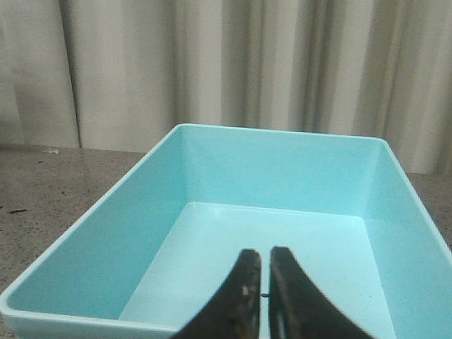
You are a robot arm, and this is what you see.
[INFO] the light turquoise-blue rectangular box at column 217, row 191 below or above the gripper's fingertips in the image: above
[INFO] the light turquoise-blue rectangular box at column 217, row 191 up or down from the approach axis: down
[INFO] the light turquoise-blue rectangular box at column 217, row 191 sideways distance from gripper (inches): left by 2.0
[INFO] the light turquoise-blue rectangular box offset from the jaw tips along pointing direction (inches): 14.0
